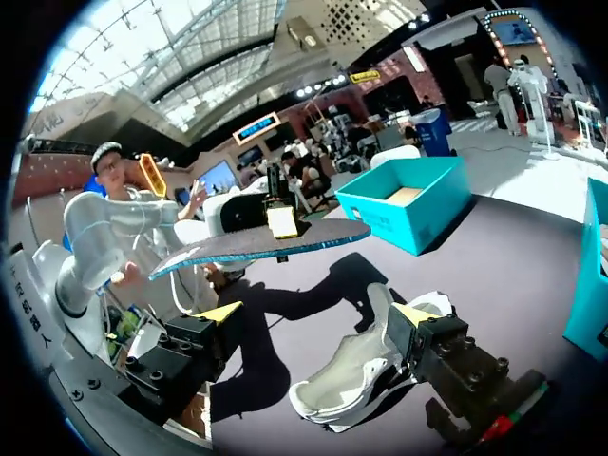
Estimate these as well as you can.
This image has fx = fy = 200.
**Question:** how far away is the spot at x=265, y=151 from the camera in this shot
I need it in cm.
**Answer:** The range from the camera to the spot at x=265, y=151 is 590.2 centimetres.

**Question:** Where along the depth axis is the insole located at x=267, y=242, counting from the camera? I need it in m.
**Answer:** From the viewpoint of this photo, the insole located at x=267, y=242 is 0.171 metres away.

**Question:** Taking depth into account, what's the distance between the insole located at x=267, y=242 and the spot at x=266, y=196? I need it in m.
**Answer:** The vector from the insole located at x=267, y=242 to the spot at x=266, y=196 has a length of 0.110 metres.

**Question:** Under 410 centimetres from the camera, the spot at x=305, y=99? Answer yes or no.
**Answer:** no

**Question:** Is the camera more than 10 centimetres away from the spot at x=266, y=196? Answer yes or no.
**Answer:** yes

